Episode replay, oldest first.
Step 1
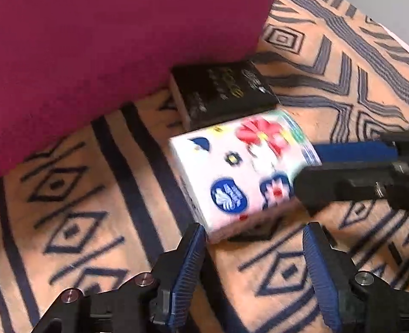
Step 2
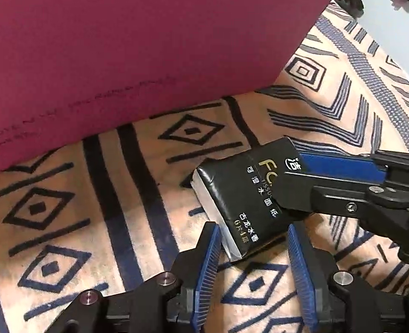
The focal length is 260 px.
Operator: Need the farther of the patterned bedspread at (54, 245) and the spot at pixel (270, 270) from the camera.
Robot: the spot at pixel (270, 270)
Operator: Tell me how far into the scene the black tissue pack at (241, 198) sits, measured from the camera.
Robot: approximately 4.8 in
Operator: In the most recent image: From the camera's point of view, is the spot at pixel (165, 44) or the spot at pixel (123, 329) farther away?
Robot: the spot at pixel (165, 44)
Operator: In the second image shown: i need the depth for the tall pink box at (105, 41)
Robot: approximately 3.7 in
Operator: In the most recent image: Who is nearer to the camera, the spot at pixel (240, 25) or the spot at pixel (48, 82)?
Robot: the spot at pixel (48, 82)
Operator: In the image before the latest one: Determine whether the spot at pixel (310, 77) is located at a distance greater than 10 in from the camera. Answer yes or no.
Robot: no
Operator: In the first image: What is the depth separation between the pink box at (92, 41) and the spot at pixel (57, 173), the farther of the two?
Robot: approximately 1.0 in
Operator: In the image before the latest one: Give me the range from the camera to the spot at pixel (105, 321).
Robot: approximately 2.7 in
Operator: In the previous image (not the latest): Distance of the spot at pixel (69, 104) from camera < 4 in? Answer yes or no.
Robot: no
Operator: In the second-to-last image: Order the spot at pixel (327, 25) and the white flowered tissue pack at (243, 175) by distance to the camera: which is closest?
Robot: the white flowered tissue pack at (243, 175)
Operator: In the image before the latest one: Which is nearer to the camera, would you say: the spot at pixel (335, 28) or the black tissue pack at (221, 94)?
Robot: the black tissue pack at (221, 94)
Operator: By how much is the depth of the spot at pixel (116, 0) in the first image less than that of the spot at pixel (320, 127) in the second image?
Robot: 3.4 in
